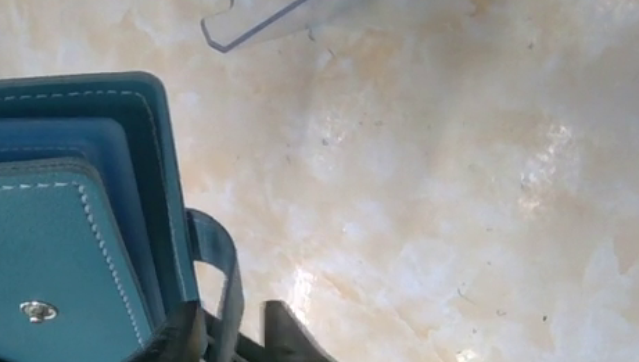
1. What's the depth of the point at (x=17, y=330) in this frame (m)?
Close to 0.137 m.
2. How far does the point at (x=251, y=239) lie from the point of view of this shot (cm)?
I'd estimate 31.6 cm.
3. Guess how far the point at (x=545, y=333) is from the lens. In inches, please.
Roughly 9.6 in.
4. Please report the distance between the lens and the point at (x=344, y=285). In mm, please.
Around 291 mm.
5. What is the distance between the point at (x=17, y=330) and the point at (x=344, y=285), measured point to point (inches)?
7.0 in or so.
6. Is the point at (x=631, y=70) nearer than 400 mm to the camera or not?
yes
